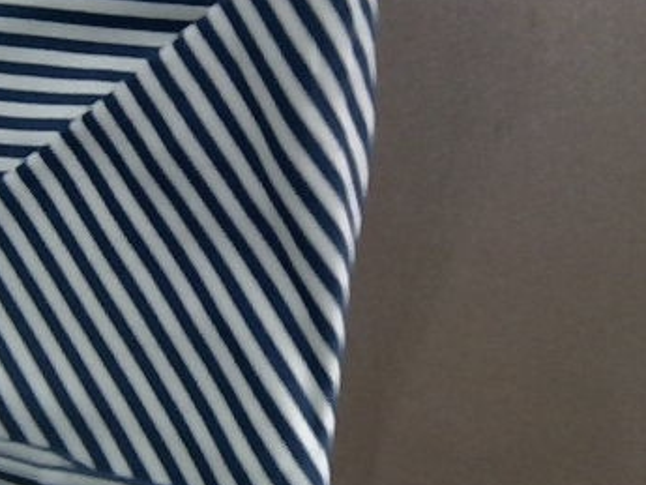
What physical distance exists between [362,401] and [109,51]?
3.62 inches

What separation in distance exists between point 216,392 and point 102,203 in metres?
0.05

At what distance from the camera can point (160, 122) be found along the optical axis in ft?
0.58

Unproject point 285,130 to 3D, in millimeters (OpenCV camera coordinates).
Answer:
(-8, -22, 173)

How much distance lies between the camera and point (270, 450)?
0.17 metres

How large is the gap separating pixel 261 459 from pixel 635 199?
0.303ft

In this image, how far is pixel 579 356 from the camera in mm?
182

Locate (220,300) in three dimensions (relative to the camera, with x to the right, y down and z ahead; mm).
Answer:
(-21, 12, 173)

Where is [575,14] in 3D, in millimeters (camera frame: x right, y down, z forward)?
(52, -48, 188)

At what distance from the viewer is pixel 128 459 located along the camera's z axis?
17.3 cm

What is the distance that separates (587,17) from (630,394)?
0.08 m

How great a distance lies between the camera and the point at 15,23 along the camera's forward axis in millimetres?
182

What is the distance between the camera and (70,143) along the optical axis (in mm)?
179

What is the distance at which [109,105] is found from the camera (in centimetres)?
18.0

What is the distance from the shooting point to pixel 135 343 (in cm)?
17.5

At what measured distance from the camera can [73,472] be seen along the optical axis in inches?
6.54

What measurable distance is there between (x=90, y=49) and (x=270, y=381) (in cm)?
8.1

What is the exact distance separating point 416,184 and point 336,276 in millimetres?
29
